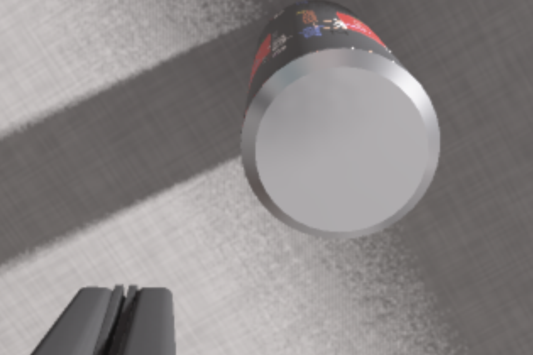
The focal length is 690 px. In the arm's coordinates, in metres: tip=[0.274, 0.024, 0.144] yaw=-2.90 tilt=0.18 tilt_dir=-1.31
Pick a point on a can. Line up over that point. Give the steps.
Can: at (334, 125)
Spot straight below the gripper: (226, 62)
Error right in the image ≈ 0.037 m
Error up in the image ≈ 0.009 m (measured parallel to the ground, though from here the point appears below the landing spot)
Image right, in the arm's axes = (cos(yaw), sin(yaw)) = (cos(-2.90), sin(-2.90)) = (-0.971, -0.239)
Image up, in the arm's axes = (-sin(yaw), cos(yaw)) = (0.239, -0.971)
Move = error right * image right + error up * image up = 0.037 * (-0.971, -0.239) + 0.009 * (0.239, -0.971) = (-0.034, -0.018) m
Target = tip + move = (0.274, 0.024) + (-0.034, -0.018) = (0.240, 0.006) m
Distance to move = sqrt((-0.034)^2 + (-0.018)^2) = 0.038 m
Lined up already (within 0.02 m)? 0.038 >= 0.02, so no
